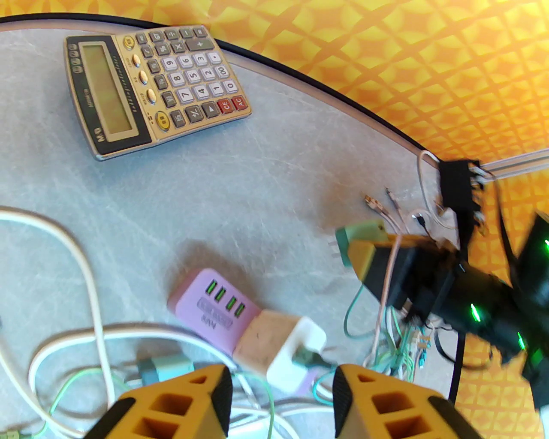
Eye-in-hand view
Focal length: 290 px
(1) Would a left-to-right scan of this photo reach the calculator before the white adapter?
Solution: yes
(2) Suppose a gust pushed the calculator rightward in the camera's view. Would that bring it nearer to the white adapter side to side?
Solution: yes
